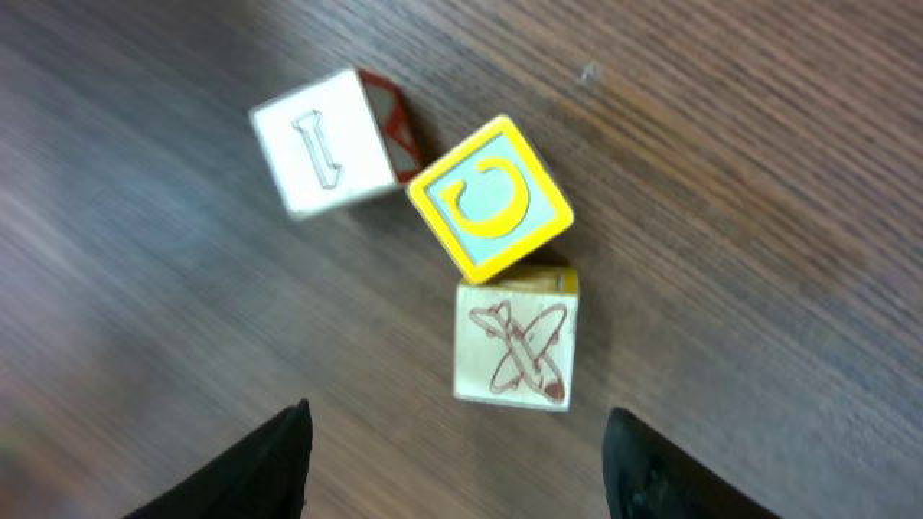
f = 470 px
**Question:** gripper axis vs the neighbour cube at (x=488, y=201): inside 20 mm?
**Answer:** no

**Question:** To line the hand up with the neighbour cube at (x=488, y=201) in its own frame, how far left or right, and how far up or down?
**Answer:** right 7 mm, then up 38 mm

